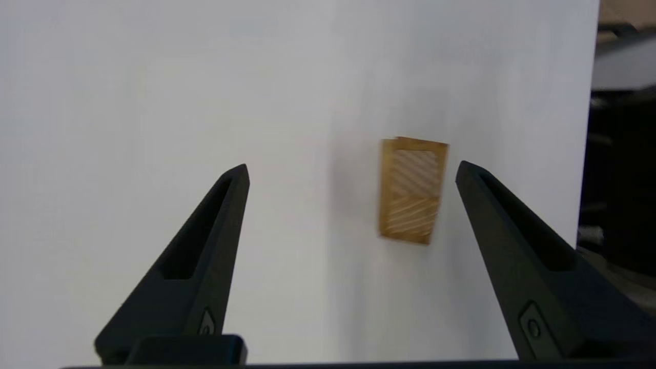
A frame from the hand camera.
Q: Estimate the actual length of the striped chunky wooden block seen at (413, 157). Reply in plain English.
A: I'd guess 0.063 m.
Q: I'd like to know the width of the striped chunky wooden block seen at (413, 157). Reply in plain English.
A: Maybe 0.035 m.
